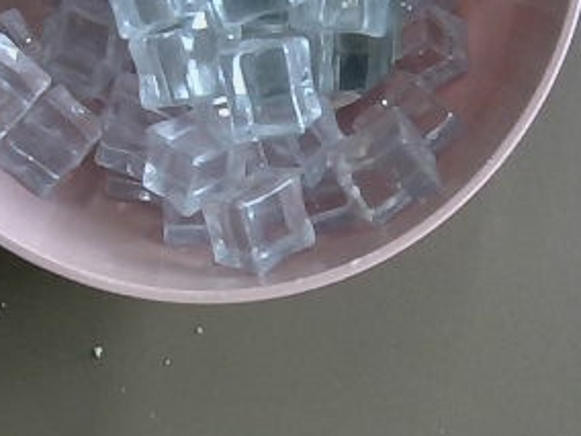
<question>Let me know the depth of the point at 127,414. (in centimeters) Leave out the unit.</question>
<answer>34.4</answer>
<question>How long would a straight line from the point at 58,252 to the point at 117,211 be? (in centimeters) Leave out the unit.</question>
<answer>5.0</answer>
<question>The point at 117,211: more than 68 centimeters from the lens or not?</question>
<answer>no</answer>
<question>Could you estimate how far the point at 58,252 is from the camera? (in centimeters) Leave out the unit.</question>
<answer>25.7</answer>
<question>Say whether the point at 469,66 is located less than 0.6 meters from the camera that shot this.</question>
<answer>yes</answer>
